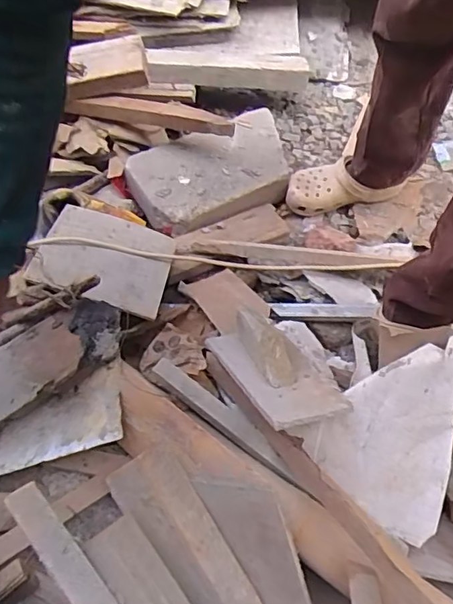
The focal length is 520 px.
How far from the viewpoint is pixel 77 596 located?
1.481 feet

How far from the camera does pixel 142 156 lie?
0.994 m

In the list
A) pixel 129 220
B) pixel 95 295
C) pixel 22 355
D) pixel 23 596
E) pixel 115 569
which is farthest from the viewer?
pixel 129 220

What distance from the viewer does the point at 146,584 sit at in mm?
481

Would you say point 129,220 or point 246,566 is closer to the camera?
point 246,566

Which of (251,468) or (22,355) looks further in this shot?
(22,355)

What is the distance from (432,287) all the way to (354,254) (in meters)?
0.304

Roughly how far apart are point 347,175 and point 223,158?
0.799 feet

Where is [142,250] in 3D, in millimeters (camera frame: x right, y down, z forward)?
(-139, -86, 853)

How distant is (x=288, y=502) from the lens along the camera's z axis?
589mm

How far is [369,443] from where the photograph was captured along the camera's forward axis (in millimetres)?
574

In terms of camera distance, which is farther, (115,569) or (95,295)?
(95,295)

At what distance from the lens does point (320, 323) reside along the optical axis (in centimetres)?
84.9

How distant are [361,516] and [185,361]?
0.282 m

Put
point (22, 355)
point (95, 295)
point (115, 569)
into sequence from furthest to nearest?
point (95, 295)
point (22, 355)
point (115, 569)

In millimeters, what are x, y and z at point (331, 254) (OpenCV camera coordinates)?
(188, -87, 932)

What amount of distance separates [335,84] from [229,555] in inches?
40.77

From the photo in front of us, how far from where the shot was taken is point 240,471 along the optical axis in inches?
23.64

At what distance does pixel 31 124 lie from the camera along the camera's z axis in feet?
1.314

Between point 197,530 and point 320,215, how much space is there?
25.91 inches

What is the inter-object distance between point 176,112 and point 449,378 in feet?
2.491

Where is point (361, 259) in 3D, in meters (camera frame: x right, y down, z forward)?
(0.236, -0.075, 0.912)

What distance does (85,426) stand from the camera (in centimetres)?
65.5
